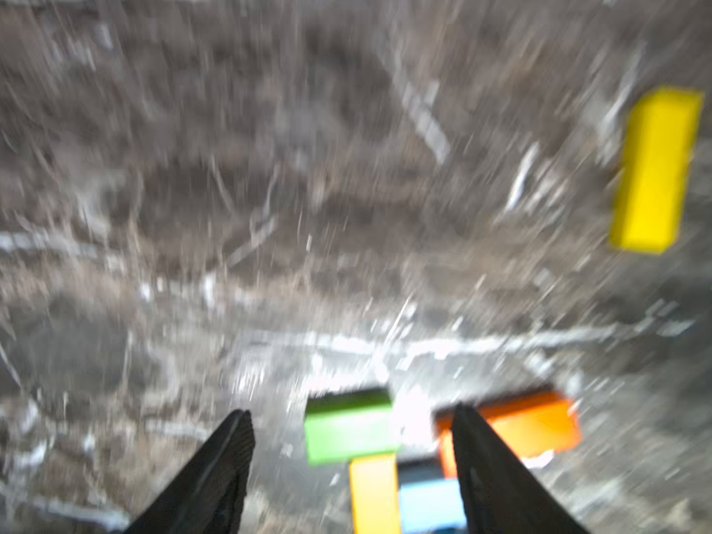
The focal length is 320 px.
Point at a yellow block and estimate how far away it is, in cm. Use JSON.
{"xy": [664, 121], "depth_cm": 20.3}
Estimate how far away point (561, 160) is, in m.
0.217
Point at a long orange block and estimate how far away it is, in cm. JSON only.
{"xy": [534, 423], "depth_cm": 20.7}
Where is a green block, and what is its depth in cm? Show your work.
Location: (350, 430)
Edge pixels: (305, 432), (393, 421)
Span in pixels = sqrt((393 - 305)^2 + (432 - 421)^2) = 89 px
Actual span ≈ 5.7 cm
Depth = focal length * actual span / span in pixels = 320 * 5.7 / 89 = 20.5 cm
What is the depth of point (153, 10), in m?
0.212
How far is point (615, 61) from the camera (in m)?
0.216
